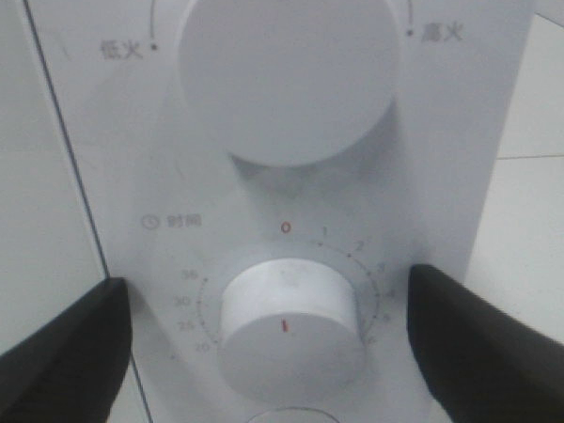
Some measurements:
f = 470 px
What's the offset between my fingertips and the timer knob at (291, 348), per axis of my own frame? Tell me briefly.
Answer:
About 0.6 centimeters to the right, 0.5 centimeters down and 1.1 centimeters back.
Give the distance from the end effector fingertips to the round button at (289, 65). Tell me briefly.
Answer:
Something like 6.7 centimeters.
